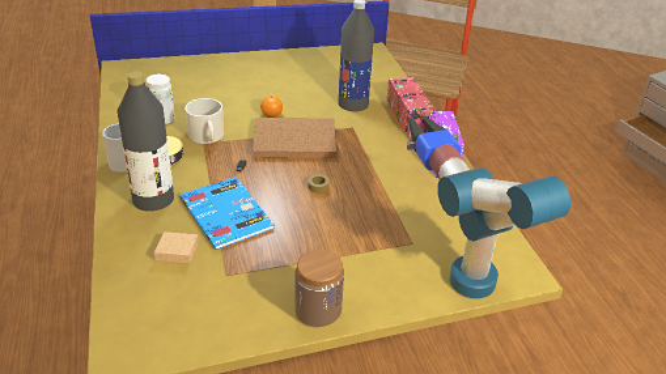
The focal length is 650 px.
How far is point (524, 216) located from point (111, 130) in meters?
0.995

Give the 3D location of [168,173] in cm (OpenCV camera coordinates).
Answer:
(-35.2, -3.2, 144.5)

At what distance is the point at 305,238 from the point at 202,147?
428 mm

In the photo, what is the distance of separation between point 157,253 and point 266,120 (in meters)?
0.527

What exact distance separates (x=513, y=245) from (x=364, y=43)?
66.6cm

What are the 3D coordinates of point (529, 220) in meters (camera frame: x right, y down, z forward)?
(0.314, 0.054, 1.027)

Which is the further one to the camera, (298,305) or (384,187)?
(384,187)

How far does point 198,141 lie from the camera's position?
1.677 metres

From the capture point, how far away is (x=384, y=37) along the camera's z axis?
2192 mm

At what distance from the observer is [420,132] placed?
129.8 centimetres

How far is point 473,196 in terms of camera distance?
1.110 m

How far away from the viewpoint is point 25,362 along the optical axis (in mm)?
2105

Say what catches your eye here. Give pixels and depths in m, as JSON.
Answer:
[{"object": "box", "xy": [295, 137], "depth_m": 1.675}, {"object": "mug", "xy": [204, 126], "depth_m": 1.647}, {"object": "jar", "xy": [318, 288], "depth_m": 1.161}, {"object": "book", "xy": [227, 212], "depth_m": 1.455}]

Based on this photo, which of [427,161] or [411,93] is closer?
[427,161]

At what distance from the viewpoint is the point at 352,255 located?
137.5cm

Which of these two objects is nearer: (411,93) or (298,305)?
(298,305)

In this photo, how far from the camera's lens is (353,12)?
168.6 cm

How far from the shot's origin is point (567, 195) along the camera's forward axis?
103.7 centimetres
